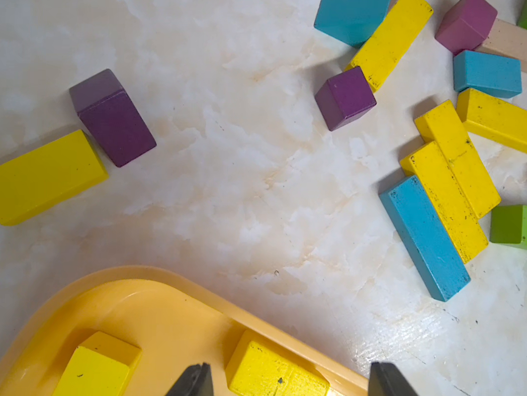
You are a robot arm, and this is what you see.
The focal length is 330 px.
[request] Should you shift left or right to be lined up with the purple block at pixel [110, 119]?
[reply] left
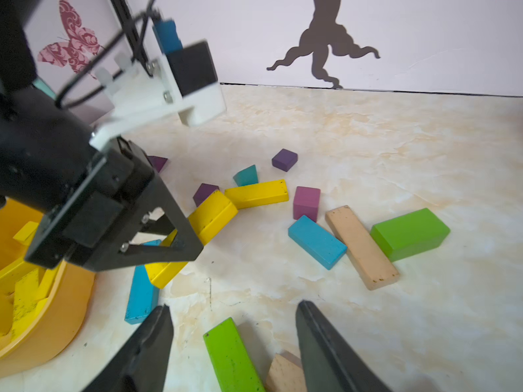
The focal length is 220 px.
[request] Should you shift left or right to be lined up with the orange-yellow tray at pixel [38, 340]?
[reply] left
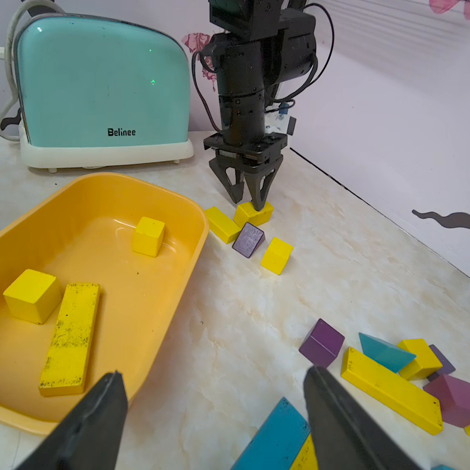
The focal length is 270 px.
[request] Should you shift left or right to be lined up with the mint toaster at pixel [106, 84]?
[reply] left
